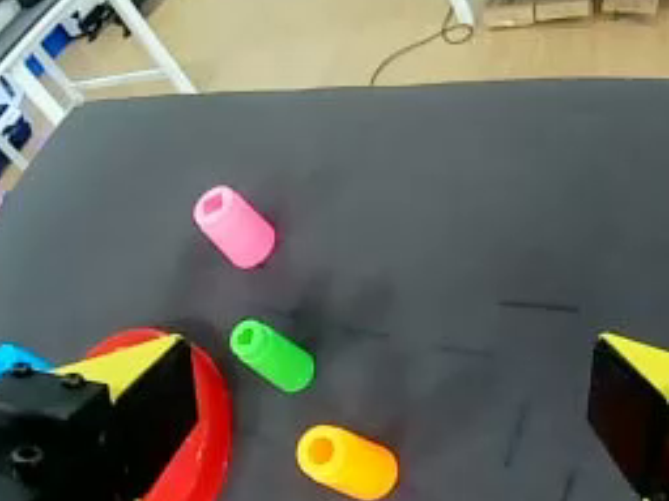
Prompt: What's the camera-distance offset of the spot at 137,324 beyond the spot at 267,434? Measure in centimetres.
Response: 11.3

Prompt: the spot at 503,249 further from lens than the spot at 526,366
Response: yes

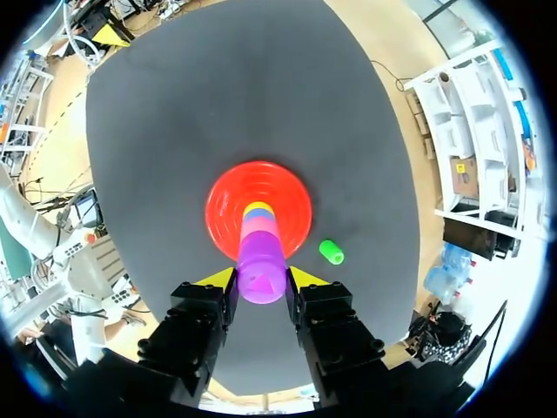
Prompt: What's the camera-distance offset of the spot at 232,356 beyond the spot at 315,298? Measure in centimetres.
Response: 27.2

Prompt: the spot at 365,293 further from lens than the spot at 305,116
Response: yes

